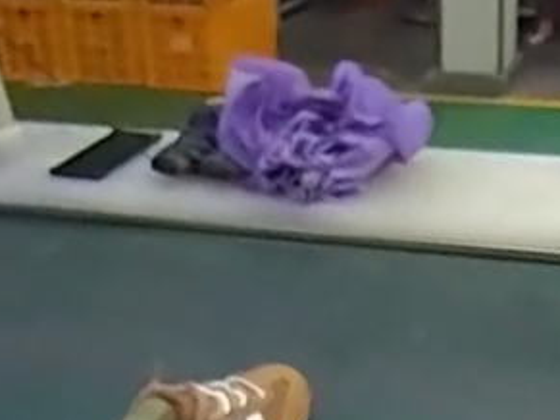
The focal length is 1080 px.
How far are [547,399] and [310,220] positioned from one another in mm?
414

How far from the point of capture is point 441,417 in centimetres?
92.2

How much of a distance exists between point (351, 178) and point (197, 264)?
211 millimetres

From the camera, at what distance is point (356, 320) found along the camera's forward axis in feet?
3.73

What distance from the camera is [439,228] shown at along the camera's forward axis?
1.26 meters

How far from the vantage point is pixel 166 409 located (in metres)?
0.79

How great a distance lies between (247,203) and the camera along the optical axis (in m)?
1.31

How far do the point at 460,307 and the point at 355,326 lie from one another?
0.12 meters

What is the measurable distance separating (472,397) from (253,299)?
305 mm

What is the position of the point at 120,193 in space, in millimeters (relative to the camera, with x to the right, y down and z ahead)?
(-199, -20, 1386)

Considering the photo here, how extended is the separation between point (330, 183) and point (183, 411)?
20.64 inches

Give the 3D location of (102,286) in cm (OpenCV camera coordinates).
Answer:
(-18.9, 8.2, 118.2)

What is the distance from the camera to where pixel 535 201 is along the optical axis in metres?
1.23

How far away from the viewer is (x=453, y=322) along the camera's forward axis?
1112mm

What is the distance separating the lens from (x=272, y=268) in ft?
3.93

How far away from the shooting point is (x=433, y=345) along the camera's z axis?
1.08 meters

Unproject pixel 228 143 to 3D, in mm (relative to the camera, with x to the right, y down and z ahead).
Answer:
(-62, -81, 1334)
